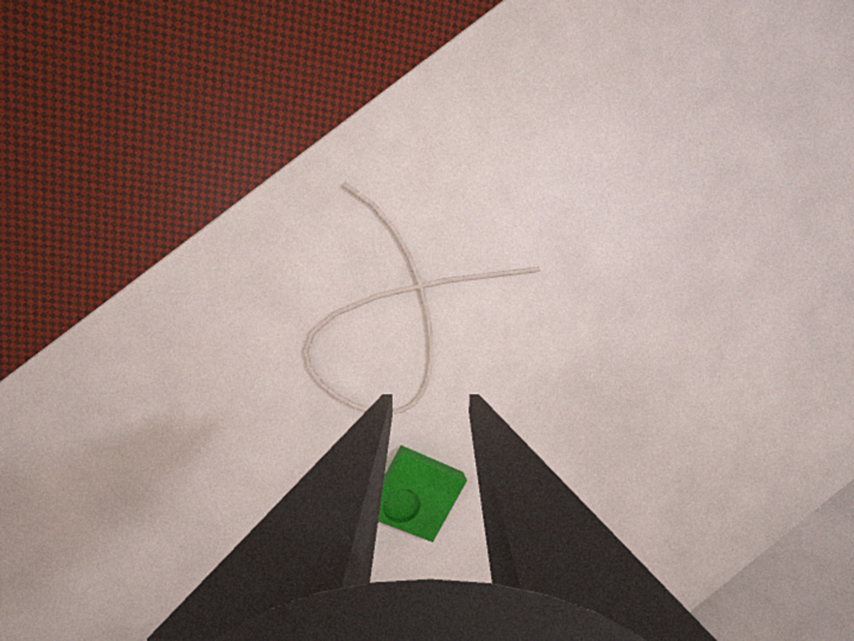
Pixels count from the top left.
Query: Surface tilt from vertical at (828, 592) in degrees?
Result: 0
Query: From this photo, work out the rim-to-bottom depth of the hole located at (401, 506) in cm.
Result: 0.7
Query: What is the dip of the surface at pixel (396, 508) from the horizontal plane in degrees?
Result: 0
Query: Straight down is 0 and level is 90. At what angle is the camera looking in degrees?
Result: 12
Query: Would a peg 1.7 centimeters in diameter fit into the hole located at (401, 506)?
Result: yep
